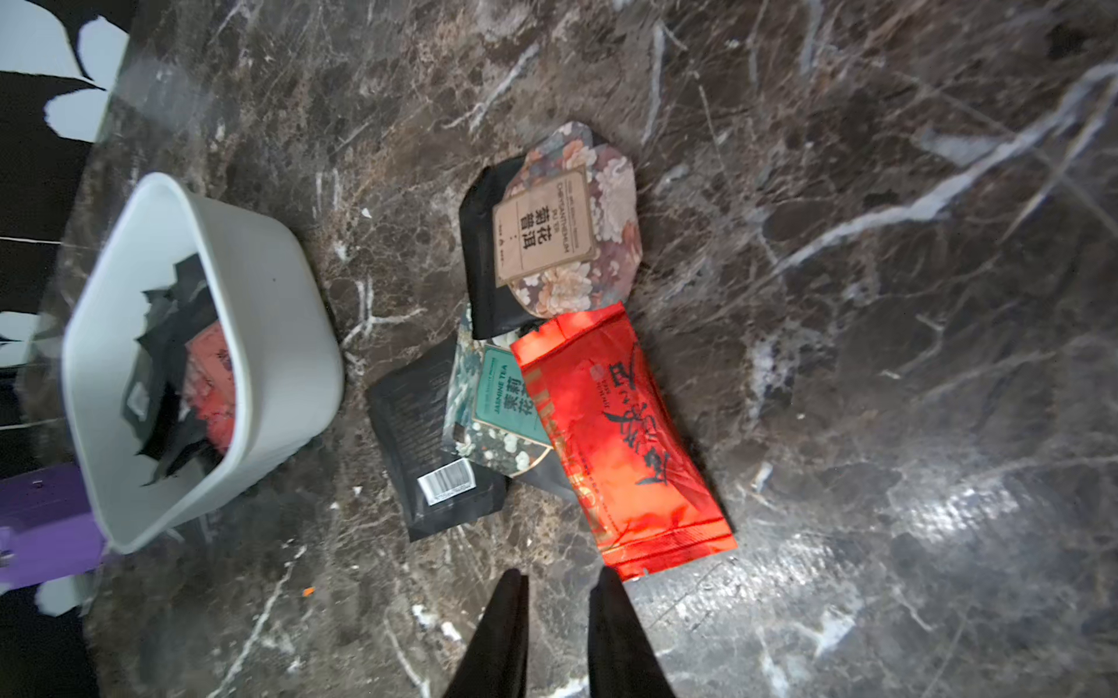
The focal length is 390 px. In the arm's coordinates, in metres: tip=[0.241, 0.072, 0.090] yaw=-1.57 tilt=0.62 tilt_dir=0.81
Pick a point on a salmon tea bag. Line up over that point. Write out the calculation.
Salmon tea bag: at (654, 515)
Spot straight below the gripper: (636, 485)
Offset right in the image ≈ 0.006 m
Offset up in the image ≈ -0.011 m
Image right, in the arm's axes = (cos(yaw), sin(yaw)) = (cos(-1.57), sin(-1.57)) = (0.001, -1.000)
Image up, in the arm's axes = (-sin(yaw), cos(yaw)) = (1.000, 0.001)
Move = offset right × image right + offset up × image up = 0.006 × (0.001, -1.000) + (-0.011) × (1.000, 0.001) = (-0.011, -0.006) m
Target = tip + move = (0.241, 0.072) + (-0.011, -0.006) = (0.230, 0.066) m
Length of the move = √((-0.011)² + (-0.006)²) = 0.013 m
Already lined up (within 0.02 m)? 0.013 < 0.02, so yes
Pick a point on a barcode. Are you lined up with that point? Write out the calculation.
Barcode: at (448, 481)
Spot straight below the gripper: (636, 485)
Offset right in the image ≈ -0.108 m
Offset up in the image ≈ -0.020 m
Image right, in the arm's axes = (cos(yaw), sin(yaw)) = (cos(-1.57), sin(-1.57)) = (0.001, -1.000)
Image up, in the arm's axes = (-sin(yaw), cos(yaw)) = (1.000, 0.001)
Move = offset right × image right + offset up × image up = -0.108 × (0.001, -1.000) + (-0.020) × (1.000, 0.001) = (-0.020, 0.108) m
Target = tip + move = (0.241, 0.072) + (-0.020, 0.108) = (0.221, 0.180) m
Length of the move = √((-0.020)² + 0.108²) = 0.110 m
Lined up (within 0.02 m)? 0.110 ≥ 0.02, so no
